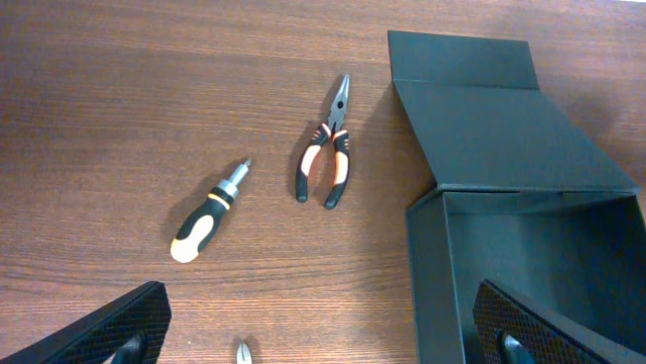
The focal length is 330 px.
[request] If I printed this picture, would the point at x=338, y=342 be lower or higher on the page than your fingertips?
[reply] The point at x=338, y=342 is lower in the picture.
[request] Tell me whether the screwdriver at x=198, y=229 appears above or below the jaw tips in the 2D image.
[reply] The screwdriver at x=198, y=229 appears above the jaw tips in the 2D image.
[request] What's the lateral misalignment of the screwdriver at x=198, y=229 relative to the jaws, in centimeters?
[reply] My estimate is 11 centimeters left.
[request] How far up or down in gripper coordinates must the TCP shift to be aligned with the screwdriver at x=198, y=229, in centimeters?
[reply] Move 10 centimeters down.
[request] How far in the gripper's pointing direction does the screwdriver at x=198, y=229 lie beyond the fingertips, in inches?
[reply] Still 7 inches.
